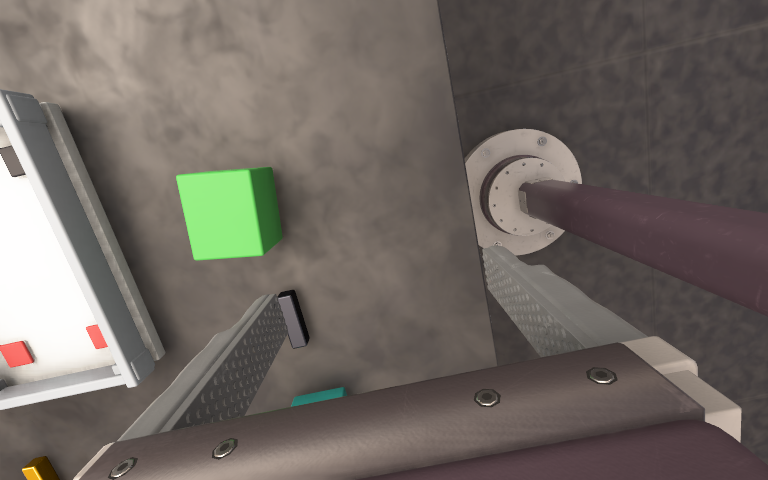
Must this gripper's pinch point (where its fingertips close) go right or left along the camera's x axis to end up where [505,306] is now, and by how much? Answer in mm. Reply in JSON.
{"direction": "right", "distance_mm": 56}

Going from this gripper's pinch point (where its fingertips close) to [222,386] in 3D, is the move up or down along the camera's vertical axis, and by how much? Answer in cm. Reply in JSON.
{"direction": "down", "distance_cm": 2.3}

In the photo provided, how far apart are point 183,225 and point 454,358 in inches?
10.40

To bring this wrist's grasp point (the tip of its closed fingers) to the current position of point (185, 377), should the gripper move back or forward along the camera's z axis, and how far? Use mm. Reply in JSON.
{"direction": "back", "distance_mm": 67}

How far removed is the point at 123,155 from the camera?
272 millimetres

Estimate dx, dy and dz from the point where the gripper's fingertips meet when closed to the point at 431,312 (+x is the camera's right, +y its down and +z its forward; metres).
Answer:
(0.043, 0.037, 0.123)

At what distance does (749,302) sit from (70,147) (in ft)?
2.066

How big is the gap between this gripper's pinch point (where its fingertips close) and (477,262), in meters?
0.138

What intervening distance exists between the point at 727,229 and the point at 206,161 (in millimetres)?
519

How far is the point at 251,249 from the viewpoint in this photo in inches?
9.43

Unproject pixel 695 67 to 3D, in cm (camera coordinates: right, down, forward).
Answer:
(85.1, -47.2, 94.0)

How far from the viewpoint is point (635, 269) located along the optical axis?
108.3 cm

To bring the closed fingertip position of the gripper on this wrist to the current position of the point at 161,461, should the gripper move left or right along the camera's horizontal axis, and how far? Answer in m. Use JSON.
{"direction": "left", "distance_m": 0.042}

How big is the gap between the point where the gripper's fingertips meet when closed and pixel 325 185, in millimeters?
128

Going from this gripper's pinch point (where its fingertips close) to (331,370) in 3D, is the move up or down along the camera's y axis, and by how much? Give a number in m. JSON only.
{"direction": "down", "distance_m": 0.094}

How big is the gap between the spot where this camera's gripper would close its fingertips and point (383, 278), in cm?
11.5

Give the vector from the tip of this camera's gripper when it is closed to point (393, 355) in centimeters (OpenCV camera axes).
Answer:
(1.0, 7.9, 13.3)

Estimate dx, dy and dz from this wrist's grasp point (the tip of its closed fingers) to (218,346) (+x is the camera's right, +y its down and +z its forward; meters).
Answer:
(-0.064, 0.014, -0.050)

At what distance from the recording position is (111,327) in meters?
0.264

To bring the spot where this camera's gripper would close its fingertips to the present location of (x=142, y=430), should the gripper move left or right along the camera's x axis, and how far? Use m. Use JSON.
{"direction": "left", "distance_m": 0.065}
